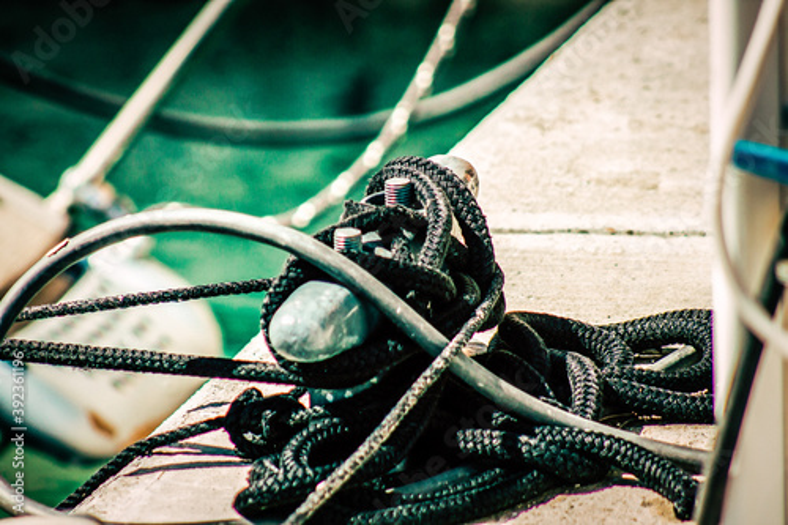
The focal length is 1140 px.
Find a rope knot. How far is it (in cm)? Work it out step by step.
Location: (260, 421)
Endpoints: (230, 439), (300, 402)
Apparent size = √((300 - 230)² + (439 - 402)²) = 79 px
True size ≈ 4.8 cm
Distance from the camera = focal length × true size / apparent size = 1140 × 4.8 / 79 = 69.3 cm
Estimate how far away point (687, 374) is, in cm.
73.9
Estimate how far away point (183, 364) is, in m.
0.69
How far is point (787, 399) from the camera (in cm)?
55.9
